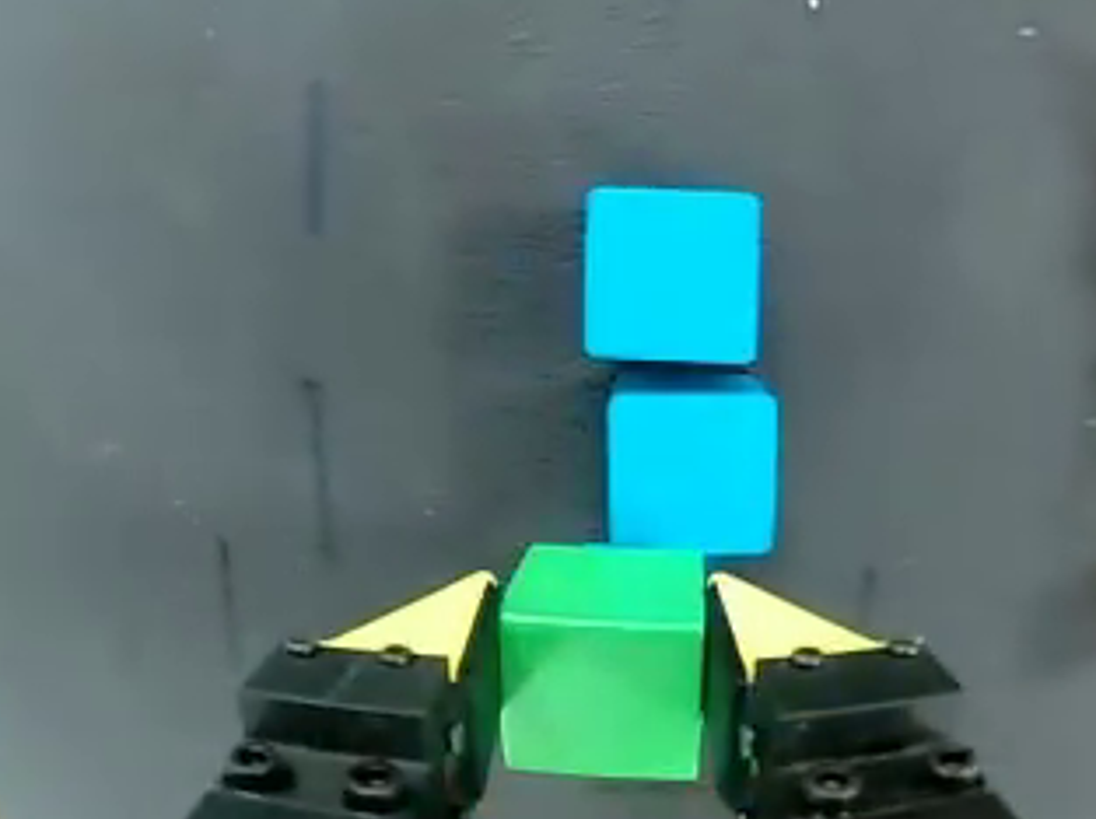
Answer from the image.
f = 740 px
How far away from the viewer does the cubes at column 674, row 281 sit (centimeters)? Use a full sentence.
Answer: The camera is separated from the cubes at column 674, row 281 by 12.7 centimeters.
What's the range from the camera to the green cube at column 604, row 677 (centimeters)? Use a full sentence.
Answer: The camera sees the green cube at column 604, row 677 at a depth of 9.9 centimeters.
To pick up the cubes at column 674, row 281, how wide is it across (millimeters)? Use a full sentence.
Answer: Width-wise, the cubes at column 674, row 281 comes in at 31 millimeters.
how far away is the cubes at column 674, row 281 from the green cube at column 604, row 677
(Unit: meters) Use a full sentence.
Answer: The 3D distance between the green cube at column 604, row 677 and the cubes at column 674, row 281 comes to 0.066 meters.
